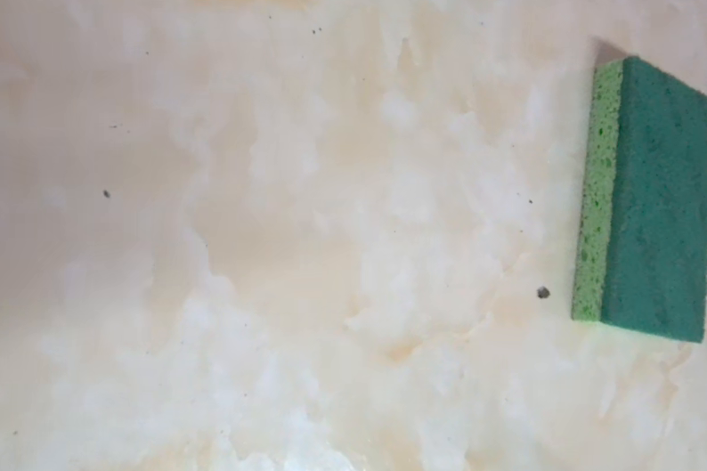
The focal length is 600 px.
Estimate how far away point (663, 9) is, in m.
0.320
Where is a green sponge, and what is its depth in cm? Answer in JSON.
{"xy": [639, 282], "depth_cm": 26.5}
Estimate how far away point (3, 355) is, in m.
0.163
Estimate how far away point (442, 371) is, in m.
0.235
